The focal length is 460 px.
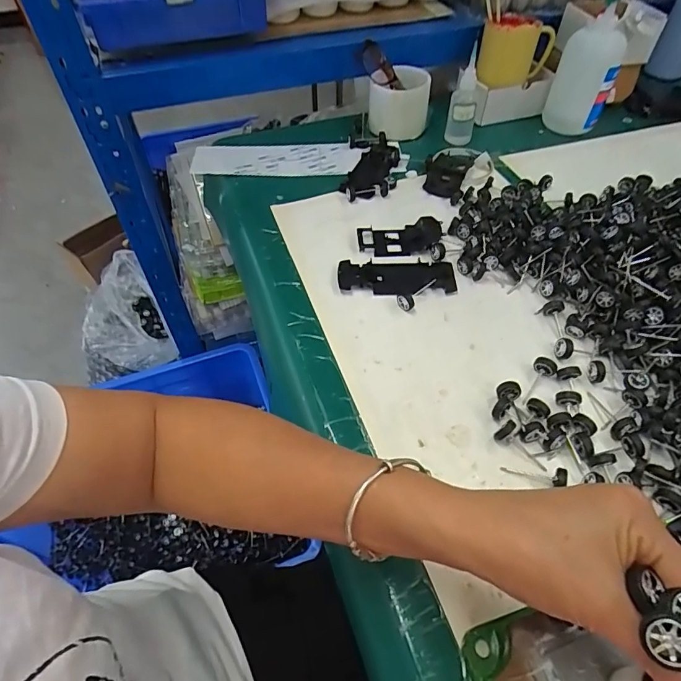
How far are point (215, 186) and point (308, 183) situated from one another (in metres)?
0.131

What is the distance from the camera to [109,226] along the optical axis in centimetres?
133.1

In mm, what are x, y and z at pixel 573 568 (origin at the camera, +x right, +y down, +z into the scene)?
(103, 101, 203)

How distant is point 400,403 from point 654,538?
223 mm

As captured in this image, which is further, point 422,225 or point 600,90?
point 600,90

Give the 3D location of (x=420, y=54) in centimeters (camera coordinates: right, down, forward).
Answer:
(12.6, -45.3, 72.7)

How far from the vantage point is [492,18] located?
2.209ft

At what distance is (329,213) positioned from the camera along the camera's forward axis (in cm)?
58.2

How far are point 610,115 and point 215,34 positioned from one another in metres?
0.635

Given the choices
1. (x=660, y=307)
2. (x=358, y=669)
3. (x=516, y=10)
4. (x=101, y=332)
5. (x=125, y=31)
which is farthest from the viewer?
(x=101, y=332)

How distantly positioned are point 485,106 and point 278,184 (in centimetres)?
34.2

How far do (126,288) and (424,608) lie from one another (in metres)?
1.162

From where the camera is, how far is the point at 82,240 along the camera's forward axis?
4.453ft

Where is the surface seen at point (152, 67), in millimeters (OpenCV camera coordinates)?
(-245, -355, 599)

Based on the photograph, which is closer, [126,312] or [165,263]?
[165,263]

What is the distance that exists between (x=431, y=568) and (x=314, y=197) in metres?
0.455

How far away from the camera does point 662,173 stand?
0.688 meters

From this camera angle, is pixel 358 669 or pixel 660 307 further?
pixel 358 669

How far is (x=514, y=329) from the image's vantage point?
45.9 cm

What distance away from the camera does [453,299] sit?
48.8 centimetres

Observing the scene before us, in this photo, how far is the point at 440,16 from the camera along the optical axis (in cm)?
72.5

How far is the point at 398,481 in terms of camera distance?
0.252 metres

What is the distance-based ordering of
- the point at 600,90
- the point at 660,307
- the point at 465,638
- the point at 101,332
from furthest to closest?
the point at 101,332
the point at 600,90
the point at 660,307
the point at 465,638
